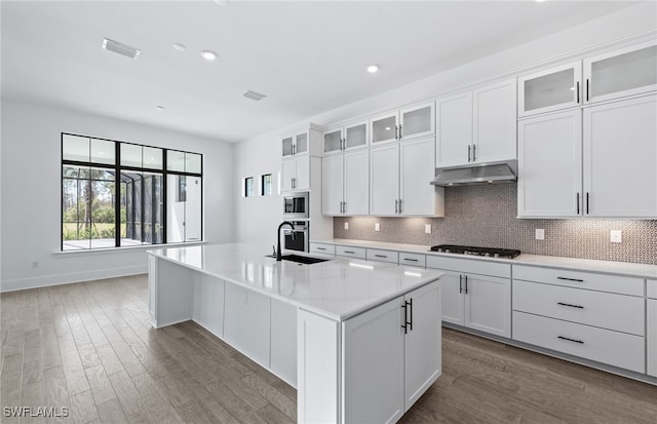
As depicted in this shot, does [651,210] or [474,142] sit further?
[474,142]

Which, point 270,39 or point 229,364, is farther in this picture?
point 270,39

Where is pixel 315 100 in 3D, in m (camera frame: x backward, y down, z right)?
(-4.57, -1.77, -0.20)

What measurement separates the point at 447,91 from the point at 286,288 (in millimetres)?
2938

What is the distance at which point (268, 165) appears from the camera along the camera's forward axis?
6.39 metres

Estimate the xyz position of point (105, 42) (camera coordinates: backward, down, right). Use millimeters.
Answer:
(-2953, -1733, -2284)

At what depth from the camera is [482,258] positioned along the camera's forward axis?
290cm

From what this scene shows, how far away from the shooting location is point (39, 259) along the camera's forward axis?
4875 millimetres

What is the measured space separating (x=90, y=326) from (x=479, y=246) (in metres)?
4.53

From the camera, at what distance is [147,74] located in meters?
3.69

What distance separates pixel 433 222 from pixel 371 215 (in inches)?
33.3

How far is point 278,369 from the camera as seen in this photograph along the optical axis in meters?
2.26

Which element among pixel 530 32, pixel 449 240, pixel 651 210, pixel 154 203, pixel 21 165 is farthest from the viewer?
pixel 154 203

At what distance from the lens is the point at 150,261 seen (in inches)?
131

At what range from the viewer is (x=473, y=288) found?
297cm

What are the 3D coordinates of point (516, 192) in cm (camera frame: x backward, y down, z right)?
(-310, -21, 202)

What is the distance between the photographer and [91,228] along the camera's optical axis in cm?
553

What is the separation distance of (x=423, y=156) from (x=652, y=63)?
195cm

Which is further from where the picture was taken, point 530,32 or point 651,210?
point 530,32

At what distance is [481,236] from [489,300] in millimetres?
822

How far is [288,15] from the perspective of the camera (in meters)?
2.59

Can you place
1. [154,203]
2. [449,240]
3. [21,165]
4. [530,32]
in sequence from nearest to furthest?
[530,32] → [449,240] → [21,165] → [154,203]

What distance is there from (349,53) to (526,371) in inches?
136
